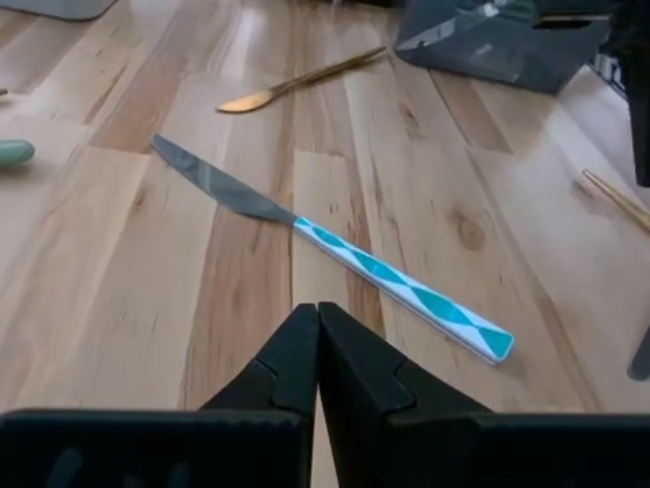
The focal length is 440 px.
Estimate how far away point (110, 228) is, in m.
0.221
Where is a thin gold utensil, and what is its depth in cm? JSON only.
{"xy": [243, 106], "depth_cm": 32.5}
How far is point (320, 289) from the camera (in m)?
0.216
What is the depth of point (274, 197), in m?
0.260
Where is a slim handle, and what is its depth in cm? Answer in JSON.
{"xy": [489, 340], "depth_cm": 19.9}
